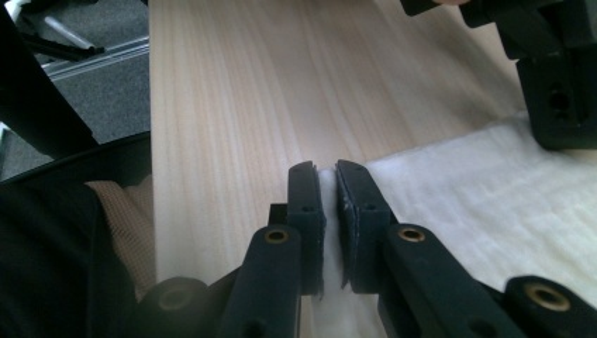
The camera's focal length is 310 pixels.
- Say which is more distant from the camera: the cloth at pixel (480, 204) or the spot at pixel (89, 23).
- the spot at pixel (89, 23)
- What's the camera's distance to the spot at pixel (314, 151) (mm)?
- It's 127 mm away.
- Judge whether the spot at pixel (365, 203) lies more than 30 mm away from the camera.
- yes
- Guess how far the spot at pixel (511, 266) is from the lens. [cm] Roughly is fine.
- Around 8 cm.
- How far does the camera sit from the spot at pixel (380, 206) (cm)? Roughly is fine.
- About 7 cm from the camera.
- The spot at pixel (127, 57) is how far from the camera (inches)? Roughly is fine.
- Roughly 45 in.
